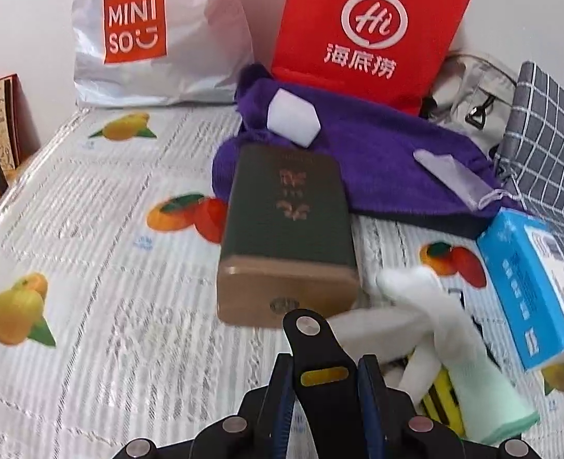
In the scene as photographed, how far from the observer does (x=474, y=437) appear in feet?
0.425

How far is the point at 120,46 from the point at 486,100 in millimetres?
513

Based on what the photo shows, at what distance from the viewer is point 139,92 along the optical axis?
357 millimetres

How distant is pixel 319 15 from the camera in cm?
34.8

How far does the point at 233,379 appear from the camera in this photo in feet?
0.588

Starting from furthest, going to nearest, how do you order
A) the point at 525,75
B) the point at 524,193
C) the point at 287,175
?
1. the point at 524,193
2. the point at 525,75
3. the point at 287,175

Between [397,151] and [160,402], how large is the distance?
0.392 m

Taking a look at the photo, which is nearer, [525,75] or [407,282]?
[407,282]

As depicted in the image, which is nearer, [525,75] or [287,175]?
[287,175]

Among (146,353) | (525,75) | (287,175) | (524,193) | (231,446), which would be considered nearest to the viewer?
(231,446)

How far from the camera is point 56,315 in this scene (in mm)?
184

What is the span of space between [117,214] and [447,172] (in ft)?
1.230

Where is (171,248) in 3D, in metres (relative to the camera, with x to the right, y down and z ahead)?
(-0.087, 0.013, 0.241)

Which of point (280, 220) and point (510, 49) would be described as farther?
point (510, 49)

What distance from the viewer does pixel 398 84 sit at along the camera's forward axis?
1.331ft

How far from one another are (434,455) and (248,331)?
0.163m

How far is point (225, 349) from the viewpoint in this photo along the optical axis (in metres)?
0.193

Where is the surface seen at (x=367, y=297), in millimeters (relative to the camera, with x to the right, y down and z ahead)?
(67, 53, 239)

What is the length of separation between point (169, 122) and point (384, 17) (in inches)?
11.81

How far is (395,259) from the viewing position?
0.272m

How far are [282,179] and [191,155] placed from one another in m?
0.150

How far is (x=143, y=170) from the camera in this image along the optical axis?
11.67 inches

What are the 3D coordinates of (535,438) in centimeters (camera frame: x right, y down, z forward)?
(21.2, 17.0, 16.1)
